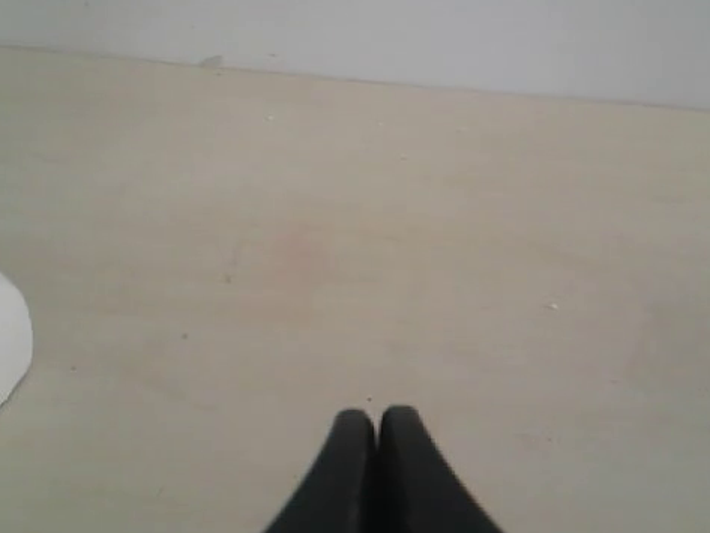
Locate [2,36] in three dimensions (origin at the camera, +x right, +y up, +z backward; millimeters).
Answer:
(-325, 212, -702)

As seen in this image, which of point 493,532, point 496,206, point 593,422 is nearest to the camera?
point 493,532

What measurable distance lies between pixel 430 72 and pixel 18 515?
489 mm

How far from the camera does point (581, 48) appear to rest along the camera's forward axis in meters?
0.624

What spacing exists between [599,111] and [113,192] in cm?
40.6

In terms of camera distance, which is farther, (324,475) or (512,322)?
(512,322)

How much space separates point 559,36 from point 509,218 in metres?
0.215

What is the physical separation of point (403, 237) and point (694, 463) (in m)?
0.215

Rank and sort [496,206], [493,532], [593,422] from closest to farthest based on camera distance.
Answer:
1. [493,532]
2. [593,422]
3. [496,206]

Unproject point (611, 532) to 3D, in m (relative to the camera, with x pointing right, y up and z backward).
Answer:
(0.107, -0.111, -0.307)

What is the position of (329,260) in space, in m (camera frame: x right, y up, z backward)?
(-0.016, 0.004, -0.453)

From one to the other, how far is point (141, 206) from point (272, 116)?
16.0 cm

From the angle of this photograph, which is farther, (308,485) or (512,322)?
(512,322)

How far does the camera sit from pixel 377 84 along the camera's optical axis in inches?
26.33

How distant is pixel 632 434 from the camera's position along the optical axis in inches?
13.74

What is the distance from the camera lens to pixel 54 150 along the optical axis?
0.551 metres

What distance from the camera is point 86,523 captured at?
1.005ft

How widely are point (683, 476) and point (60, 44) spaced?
0.633 metres

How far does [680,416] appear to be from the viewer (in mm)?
358

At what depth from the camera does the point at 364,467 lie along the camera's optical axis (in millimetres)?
95

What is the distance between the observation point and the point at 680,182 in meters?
0.542

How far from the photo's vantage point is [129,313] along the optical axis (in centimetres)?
40.9

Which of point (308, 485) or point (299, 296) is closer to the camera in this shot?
point (308, 485)
